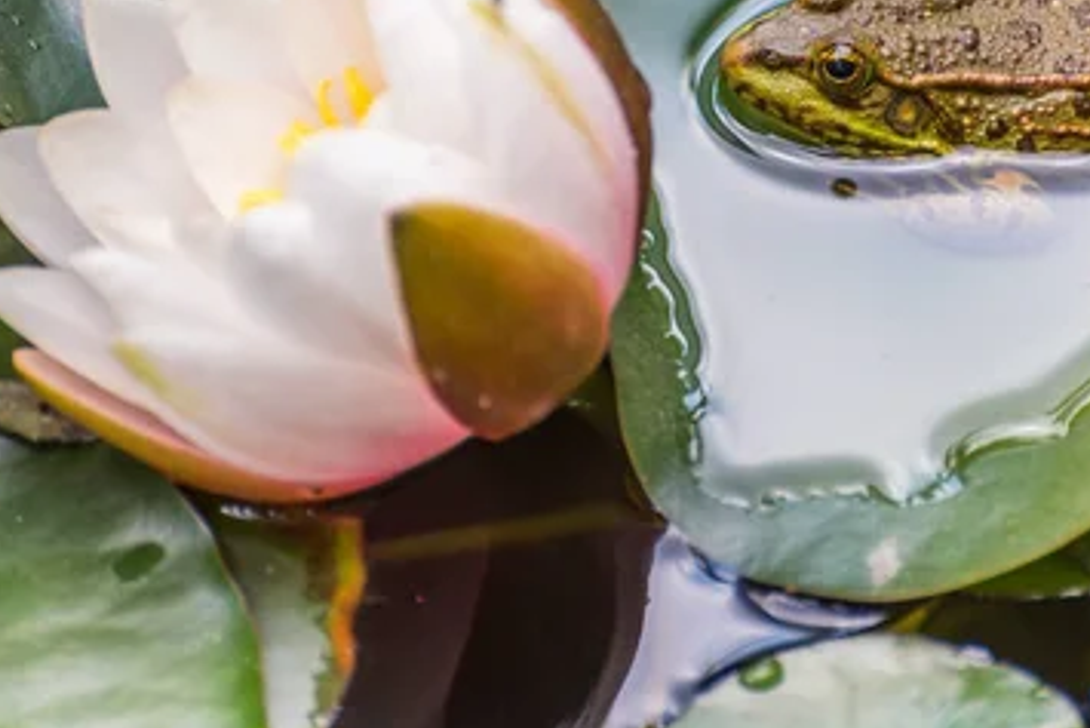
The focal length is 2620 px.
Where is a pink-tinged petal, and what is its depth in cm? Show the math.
Pixel: (287, 403)
Opposite edges: (118, 354), (455, 443)
Span in pixels = sqrt((455 - 118)^2 + (443 - 354)^2) = 349 px
True span: about 3.6 cm
Depth = focal length * true span / span in pixels = 2620 * 3.6 / 349 = 27.0 cm
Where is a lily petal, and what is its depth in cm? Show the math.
Pixel: (164, 440)
Opposite edges: (13, 364), (369, 486)
Span in pixels = sqrt((369 - 13)^2 + (486 - 364)^2) = 376 px
True span: about 3.9 cm
Depth = focal length * true span / span in pixels = 2620 * 3.9 / 376 = 27.2 cm
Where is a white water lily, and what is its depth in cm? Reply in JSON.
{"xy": [330, 182], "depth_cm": 25.1}
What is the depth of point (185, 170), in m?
0.278
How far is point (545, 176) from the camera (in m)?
0.260
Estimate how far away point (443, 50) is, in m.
0.258
